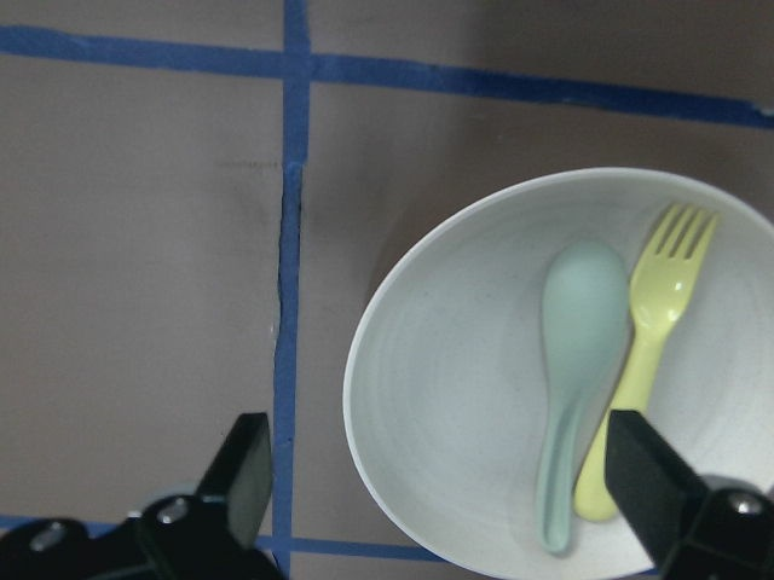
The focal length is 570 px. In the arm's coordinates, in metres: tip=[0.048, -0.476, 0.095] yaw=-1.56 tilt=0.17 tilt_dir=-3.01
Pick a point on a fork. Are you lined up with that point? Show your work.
Fork: at (668, 268)
Where the gripper would land: (422, 300)
Offset right in the picture ≈ 0.098 m
Offset up in the picture ≈ 0.016 m
Picture right, in the arm's axes = (cos(yaw), sin(yaw)) = (cos(-1.56), sin(-1.56)) = (0.011, -1.000)
Picture up, in the arm's axes = (-sin(yaw), cos(yaw)) = (1.000, 0.011)
Move = offset right * picture right + offset up * picture up = 0.098 * (0.011, -1.000) + 0.016 * (1.000, 0.011) = (0.017, -0.098) m
New position = tip + move = (0.048, -0.476) + (0.017, -0.098) = (0.065, -0.574) m
Distance to move = sqrt(0.017^2 + (-0.098)^2) = 0.099 m
Lined up (within 0.02 m)? 0.099 >= 0.02, so no
